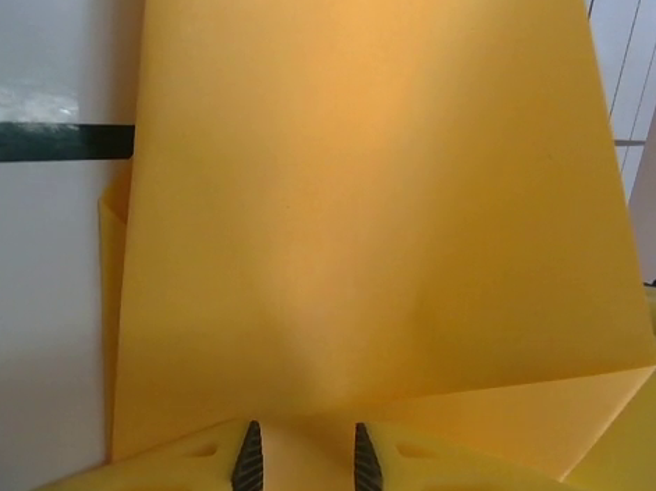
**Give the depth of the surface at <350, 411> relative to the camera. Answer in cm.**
approximately 9.5 cm

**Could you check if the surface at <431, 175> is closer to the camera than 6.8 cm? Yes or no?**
no

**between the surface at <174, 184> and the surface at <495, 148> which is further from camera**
the surface at <495, 148>

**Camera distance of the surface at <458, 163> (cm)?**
approximately 10.1 cm

